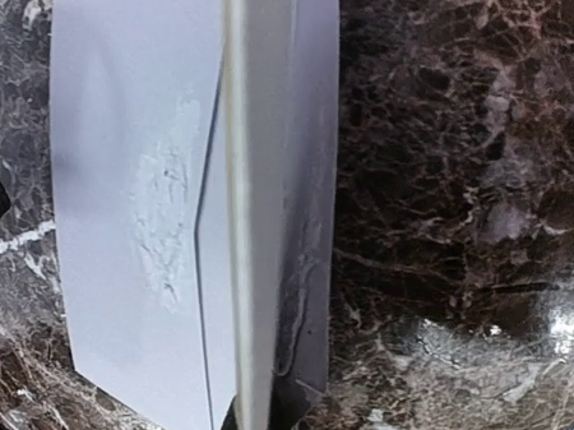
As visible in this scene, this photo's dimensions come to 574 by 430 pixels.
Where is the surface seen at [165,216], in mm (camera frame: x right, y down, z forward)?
(-43, 1, 151)

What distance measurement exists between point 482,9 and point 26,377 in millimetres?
330

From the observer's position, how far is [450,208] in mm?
107

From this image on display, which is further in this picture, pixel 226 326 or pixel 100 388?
pixel 100 388

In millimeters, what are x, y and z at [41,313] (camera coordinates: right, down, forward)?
(-138, 58, 217)

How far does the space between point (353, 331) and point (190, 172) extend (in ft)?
0.237

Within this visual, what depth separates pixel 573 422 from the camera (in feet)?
0.340

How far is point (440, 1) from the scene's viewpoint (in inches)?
3.67

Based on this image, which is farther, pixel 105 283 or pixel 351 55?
pixel 105 283

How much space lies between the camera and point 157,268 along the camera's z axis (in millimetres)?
159

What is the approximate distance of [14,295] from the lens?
23.0 cm

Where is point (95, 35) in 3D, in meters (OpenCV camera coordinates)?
(-0.072, -0.068, 0.144)

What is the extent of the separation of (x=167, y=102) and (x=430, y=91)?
0.273 ft

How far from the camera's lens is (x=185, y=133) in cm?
13.7

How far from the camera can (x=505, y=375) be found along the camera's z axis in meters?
0.111

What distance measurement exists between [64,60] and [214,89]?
7.8cm

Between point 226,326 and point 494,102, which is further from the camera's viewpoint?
point 226,326

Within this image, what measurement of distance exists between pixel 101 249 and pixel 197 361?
61mm

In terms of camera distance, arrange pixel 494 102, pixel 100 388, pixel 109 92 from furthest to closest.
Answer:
pixel 100 388 > pixel 109 92 > pixel 494 102

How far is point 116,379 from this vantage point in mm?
196

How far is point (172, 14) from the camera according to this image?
5.00 inches

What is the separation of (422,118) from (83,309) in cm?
17.3

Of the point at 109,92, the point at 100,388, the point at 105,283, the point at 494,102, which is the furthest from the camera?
the point at 100,388
